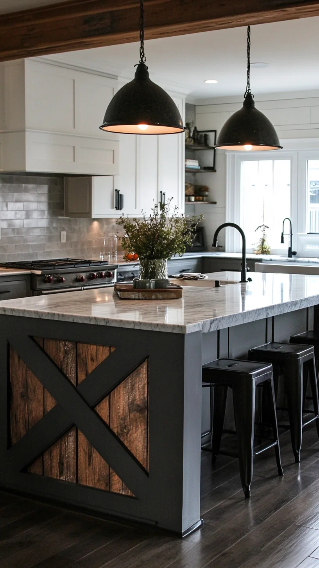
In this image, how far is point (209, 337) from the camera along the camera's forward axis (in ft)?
12.6

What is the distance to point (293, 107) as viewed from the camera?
7.77 metres

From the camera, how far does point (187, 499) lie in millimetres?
2855

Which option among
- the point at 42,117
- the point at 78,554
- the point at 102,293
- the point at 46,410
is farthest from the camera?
the point at 42,117

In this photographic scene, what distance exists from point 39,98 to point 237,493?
3.86m

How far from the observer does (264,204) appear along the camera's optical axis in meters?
8.17

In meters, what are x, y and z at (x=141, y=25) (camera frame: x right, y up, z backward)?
(-0.09, 1.35, -3.50)

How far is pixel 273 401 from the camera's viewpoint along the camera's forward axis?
3541mm

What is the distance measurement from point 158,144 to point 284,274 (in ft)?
8.92

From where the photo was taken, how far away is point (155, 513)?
290 cm

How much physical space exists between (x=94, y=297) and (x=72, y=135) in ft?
9.08

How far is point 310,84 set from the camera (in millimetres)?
7355

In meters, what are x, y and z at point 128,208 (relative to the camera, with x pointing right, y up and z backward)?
(-0.33, 0.79, -7.02)

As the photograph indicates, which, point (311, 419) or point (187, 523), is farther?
point (311, 419)

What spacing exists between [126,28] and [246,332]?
6.98ft

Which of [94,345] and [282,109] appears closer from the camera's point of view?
[94,345]

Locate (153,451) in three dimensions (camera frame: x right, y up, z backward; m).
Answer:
(-0.03, -0.72, -2.90)

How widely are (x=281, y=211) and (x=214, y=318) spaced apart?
17.4 ft

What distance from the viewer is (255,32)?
517cm

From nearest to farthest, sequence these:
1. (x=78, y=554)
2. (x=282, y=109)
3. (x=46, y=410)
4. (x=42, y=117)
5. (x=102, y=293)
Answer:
(x=78, y=554), (x=46, y=410), (x=102, y=293), (x=42, y=117), (x=282, y=109)

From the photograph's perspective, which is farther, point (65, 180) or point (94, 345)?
point (65, 180)

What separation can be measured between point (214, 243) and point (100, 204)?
2.54 metres

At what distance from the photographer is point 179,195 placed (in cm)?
786
